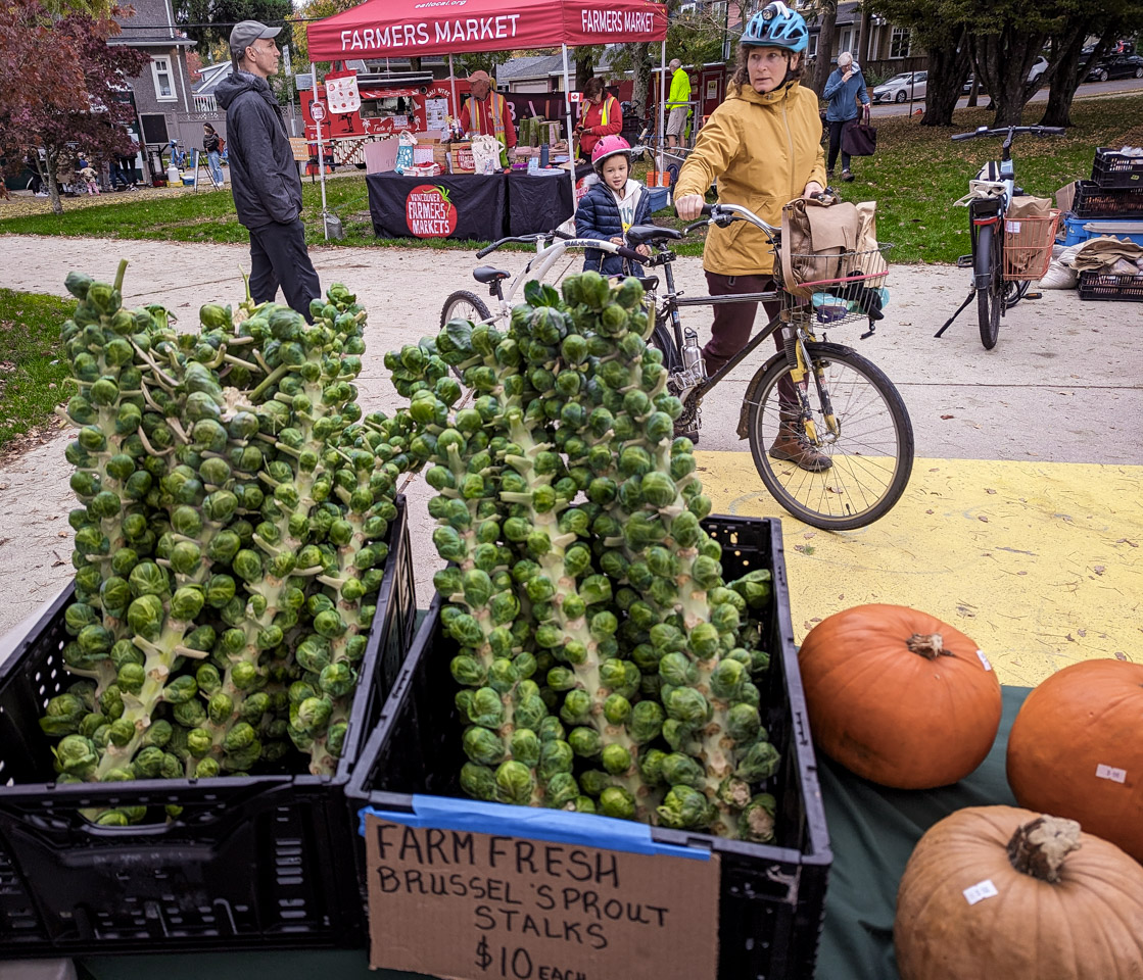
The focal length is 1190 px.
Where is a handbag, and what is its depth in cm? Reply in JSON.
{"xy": [817, 243], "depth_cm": 380.8}
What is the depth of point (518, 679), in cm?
217.0
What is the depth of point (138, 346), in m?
2.28
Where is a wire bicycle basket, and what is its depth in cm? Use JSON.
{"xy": [839, 285], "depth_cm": 387.3}
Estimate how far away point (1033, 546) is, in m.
3.90
